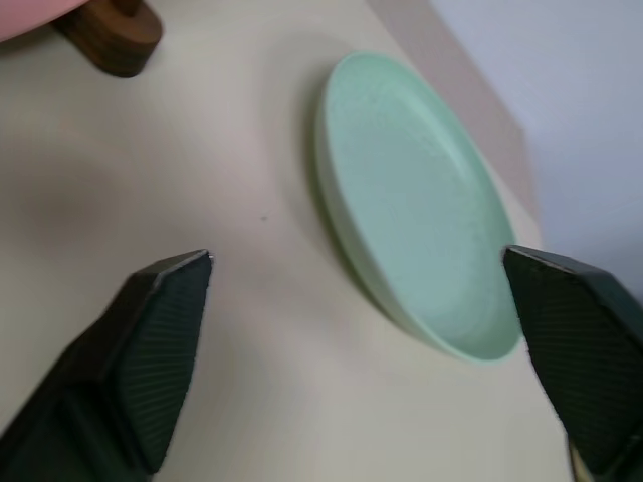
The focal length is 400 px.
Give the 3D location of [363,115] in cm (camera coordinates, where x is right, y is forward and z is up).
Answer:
(2.8, 23.5, 7.4)

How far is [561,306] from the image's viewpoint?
0.08 m

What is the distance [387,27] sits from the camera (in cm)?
34.5

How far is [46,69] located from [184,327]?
0.339ft

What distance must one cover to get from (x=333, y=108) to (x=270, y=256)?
3.55 inches

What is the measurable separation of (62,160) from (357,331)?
5.13 inches

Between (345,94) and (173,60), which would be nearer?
(173,60)

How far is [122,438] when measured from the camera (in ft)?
0.20

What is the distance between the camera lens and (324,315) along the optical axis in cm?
17.0

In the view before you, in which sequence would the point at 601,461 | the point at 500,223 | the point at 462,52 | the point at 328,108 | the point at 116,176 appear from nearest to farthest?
the point at 601,461 → the point at 116,176 → the point at 328,108 → the point at 500,223 → the point at 462,52

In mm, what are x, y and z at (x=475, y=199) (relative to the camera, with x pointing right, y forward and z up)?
(114, 284, 30)

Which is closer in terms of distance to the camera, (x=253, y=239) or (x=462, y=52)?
(x=253, y=239)

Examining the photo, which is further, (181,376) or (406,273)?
(406,273)

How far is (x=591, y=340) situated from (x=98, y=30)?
0.15 m

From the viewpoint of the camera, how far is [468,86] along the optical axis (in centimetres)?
45.0

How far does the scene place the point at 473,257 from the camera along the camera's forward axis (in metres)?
0.27

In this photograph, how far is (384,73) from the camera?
24.3 centimetres

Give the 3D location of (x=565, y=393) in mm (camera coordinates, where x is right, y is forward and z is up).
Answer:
(48, 76, -30)

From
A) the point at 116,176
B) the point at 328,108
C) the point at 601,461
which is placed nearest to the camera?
the point at 601,461

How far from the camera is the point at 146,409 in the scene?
0.06 m

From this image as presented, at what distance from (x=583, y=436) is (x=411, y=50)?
35.8 centimetres

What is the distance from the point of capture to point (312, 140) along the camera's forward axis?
0.21 metres
